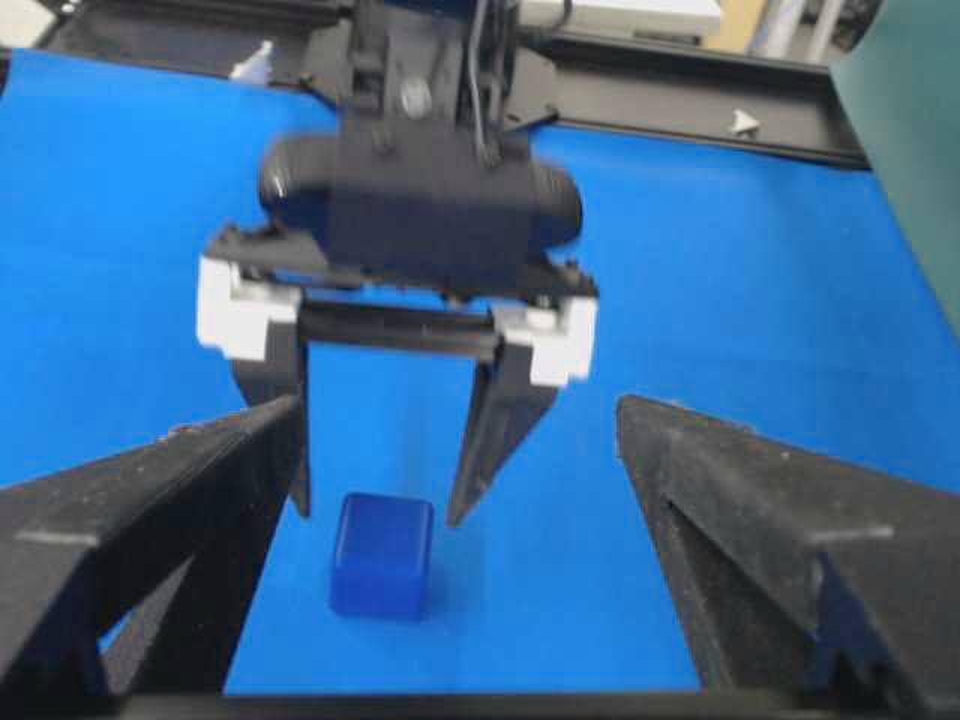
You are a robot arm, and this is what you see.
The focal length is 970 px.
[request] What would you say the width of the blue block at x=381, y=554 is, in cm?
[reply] roughly 3.8 cm
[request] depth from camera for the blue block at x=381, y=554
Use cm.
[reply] roughly 39.9 cm
